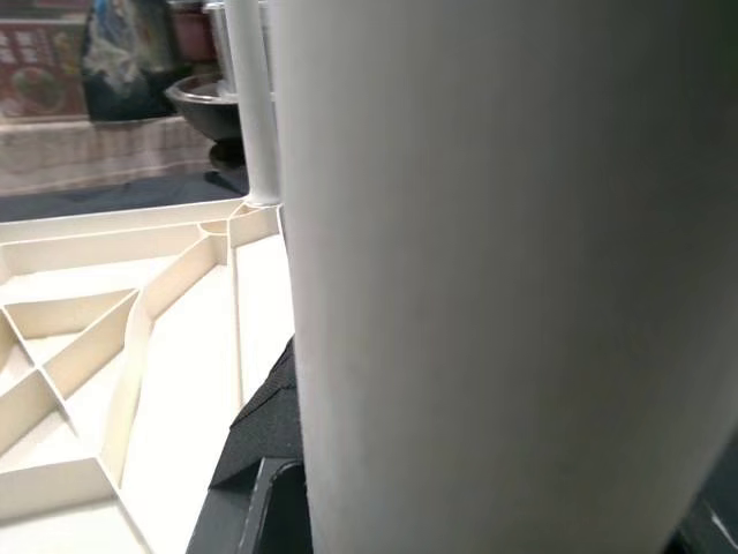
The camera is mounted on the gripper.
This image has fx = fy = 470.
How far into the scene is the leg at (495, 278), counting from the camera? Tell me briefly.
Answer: The depth is 0.043 m.
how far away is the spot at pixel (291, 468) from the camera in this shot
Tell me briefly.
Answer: Roughly 0.064 m from the viewpoint.
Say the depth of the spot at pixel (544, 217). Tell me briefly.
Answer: 0.040 m.
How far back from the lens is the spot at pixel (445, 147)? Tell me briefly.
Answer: I'd say 0.039 m.
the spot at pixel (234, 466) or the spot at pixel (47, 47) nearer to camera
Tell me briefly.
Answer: Looks like the spot at pixel (234, 466).
